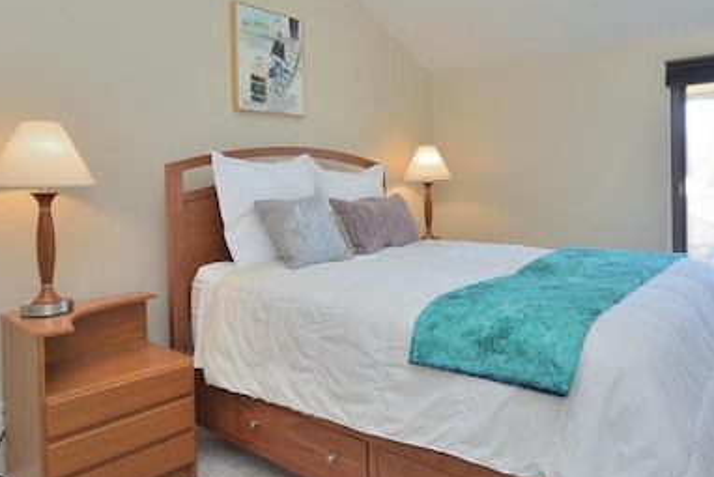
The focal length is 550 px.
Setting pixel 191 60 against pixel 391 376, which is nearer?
pixel 391 376

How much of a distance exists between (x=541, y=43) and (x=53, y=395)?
3.40 metres

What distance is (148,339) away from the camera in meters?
2.72

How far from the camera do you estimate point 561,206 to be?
151 inches

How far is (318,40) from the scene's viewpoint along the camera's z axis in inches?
137

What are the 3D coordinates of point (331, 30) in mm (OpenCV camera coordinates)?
(-162, -1384, 3570)

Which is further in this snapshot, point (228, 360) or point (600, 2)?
point (600, 2)

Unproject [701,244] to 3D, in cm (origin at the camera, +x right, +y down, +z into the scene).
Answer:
(216, 3, 335)

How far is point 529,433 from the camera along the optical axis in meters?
1.46

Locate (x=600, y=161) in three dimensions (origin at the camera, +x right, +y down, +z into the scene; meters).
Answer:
(1.65, -0.52, 3.61)

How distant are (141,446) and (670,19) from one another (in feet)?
11.5

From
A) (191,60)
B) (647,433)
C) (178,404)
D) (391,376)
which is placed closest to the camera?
(647,433)

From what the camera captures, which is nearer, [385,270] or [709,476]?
[709,476]

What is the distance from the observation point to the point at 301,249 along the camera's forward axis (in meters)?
2.52

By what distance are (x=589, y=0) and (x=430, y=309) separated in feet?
8.13

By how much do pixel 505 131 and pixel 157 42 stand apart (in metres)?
2.51

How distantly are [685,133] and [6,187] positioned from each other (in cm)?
359

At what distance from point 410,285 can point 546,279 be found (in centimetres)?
49

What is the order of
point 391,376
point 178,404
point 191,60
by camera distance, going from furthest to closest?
point 191,60 > point 178,404 > point 391,376

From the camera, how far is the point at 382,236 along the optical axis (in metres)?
2.94

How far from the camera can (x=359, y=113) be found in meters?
3.82

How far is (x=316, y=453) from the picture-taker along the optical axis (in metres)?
2.09

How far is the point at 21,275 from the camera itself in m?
2.35
